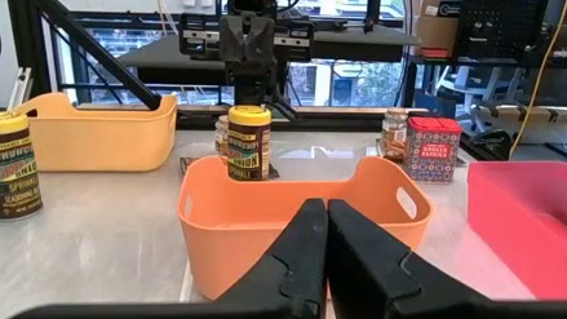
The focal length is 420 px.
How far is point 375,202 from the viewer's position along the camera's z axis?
43.5 cm

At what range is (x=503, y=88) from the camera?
3.396 meters

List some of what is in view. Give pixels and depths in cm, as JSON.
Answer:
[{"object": "orange bin", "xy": [237, 236], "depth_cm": 30.1}]

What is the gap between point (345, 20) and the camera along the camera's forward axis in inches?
45.29

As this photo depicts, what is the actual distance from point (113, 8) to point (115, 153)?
3.051 m

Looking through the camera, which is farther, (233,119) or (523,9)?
(523,9)

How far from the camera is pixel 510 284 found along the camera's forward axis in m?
0.379

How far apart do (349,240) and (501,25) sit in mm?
2586

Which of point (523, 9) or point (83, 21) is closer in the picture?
point (523, 9)

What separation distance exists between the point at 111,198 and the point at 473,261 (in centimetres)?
40.4

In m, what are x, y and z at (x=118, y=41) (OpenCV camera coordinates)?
(-1.298, -0.925, 3.278)

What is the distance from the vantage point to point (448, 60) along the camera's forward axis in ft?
7.701

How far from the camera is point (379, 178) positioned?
0.430 meters

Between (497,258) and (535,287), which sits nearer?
(535,287)

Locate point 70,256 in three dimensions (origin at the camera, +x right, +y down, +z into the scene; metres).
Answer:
(-0.197, 0.089, 0.393)

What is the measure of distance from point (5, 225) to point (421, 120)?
505 mm

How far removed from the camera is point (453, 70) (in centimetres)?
323.9

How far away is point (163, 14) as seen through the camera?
3.183 metres
